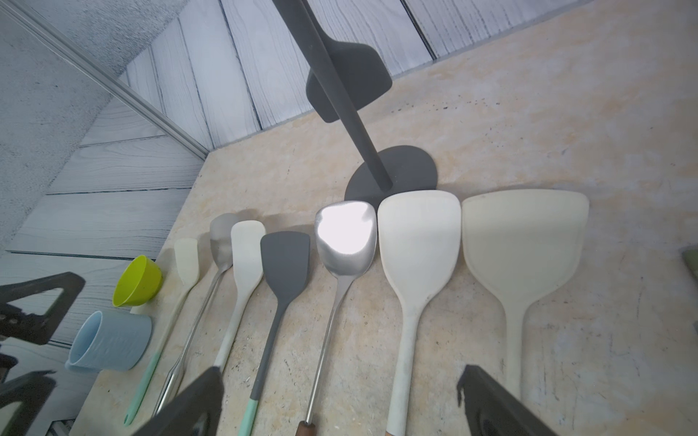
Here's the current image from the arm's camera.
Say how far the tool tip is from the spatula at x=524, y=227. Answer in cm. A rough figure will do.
22 centimeters

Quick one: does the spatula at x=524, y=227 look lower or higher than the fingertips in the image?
higher

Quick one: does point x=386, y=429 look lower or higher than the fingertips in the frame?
lower

